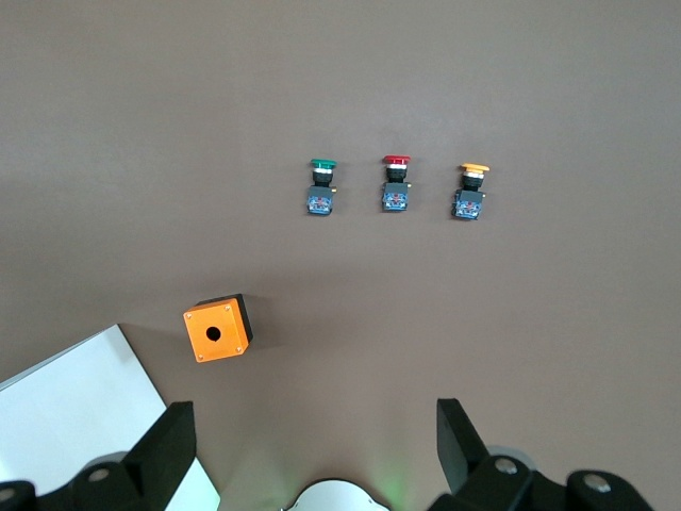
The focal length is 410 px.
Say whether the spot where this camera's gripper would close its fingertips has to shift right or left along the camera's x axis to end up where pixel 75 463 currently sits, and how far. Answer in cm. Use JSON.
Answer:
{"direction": "left", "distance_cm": 30.2}

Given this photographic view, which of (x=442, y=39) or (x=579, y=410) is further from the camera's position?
(x=579, y=410)

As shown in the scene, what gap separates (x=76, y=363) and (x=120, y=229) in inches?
8.25

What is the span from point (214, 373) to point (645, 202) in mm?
720

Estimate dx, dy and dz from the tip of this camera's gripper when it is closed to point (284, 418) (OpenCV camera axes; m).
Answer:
(-0.087, 0.211, 0.524)

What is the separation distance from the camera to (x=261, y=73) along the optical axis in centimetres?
59.5

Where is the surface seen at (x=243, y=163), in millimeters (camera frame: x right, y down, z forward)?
(-150, -141, 618)

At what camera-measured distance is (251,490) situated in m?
0.713

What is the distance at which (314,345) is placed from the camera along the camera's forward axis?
66.4 cm

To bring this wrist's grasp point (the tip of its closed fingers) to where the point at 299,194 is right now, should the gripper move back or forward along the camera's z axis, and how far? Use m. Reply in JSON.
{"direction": "forward", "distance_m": 0.459}

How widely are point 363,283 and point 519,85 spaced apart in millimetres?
367

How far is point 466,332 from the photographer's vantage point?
2.140 feet

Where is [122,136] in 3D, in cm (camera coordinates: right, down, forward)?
(-33.2, -18.2, 61.6)

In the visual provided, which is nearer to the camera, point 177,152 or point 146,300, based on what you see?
point 177,152

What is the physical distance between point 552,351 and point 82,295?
76.2cm

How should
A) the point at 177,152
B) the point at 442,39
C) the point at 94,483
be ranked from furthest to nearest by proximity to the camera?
the point at 177,152, the point at 442,39, the point at 94,483

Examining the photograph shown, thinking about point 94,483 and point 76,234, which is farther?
point 76,234

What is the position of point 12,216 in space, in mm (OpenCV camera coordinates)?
(-520, -64, 642)

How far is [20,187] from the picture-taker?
63.4 centimetres

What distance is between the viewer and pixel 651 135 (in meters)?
0.592

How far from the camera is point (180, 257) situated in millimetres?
645

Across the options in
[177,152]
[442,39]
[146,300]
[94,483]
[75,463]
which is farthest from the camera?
[146,300]

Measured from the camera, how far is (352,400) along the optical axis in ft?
2.225

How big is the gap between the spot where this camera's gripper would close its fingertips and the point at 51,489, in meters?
0.448

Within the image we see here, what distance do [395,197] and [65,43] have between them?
53.1 centimetres

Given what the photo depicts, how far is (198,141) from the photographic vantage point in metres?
0.614

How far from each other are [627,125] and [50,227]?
886 millimetres
